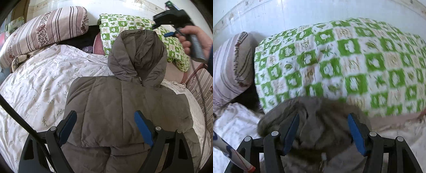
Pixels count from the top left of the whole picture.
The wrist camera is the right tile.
[request] How far is the blurred hood seen at <315, 122> away from pixel <272, 54>? Reply in plain English.
[reply] The distance from the blurred hood seen at <315, 122> to pixel <272, 54> is 20.5 centimeters.
[request] Depth to the green checked quilt seen at <341, 65>, please. Reply in plain English.
[reply] Judging by eye, the green checked quilt seen at <341, 65> is 18.5 centimeters from the camera.
[request] Which one is deeper in the image, pixel <272, 54> or the blurred hood seen at <315, 122>? Reply in plain English.
[reply] Between pixel <272, 54> and the blurred hood seen at <315, 122>, the one that lies farther from the camera is pixel <272, 54>.
[request] does pixel <391, 86> sit further than 40 centimeters away from the lens
[reply] No.
[request] Which of pixel <321, 85> or pixel <314, 118> is the shorter distance from the camera? Reply in plain English.
[reply] In this photo, of pixel <321, 85> and pixel <314, 118>, the one closer to the camera is pixel <314, 118>.
[request] Tell me how far into the scene pixel <323, 66> sits, measured from the camera. Reply in plain English.
[reply] The estimated depth of pixel <323, 66> from the camera is 19.7 centimeters.
[request] What depth does the camera see pixel <279, 117> at? Reply in plain English.
[reply] The range from the camera to pixel <279, 117> is 17.6 centimeters.
[request] Give me the direct distance from pixel <323, 66> to the green checked quilt seen at <341, 65>. Reply in plain English.
[reply] Measured point to point, pixel <323, 66> and the green checked quilt seen at <341, 65> are 3.5 centimeters apart.
